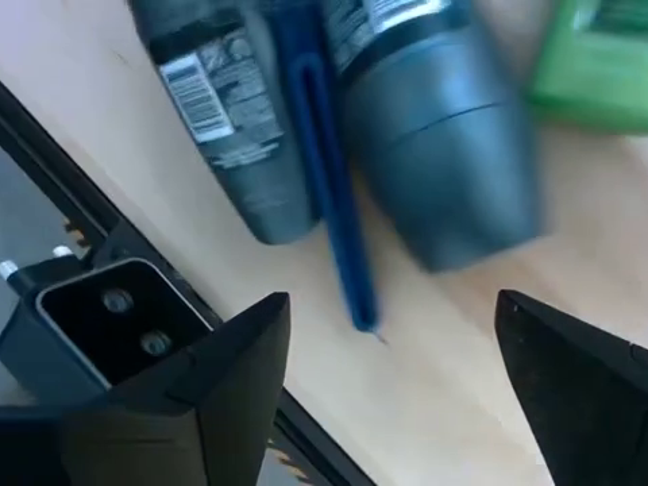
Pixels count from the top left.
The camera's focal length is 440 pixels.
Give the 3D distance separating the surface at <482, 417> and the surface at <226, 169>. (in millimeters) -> 112 millimeters
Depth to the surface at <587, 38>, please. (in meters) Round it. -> 0.09 meters
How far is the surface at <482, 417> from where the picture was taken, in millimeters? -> 140 millimeters
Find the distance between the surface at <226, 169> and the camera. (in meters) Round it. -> 0.13 meters
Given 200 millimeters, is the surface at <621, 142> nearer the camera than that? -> Yes
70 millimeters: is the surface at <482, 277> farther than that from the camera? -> Yes
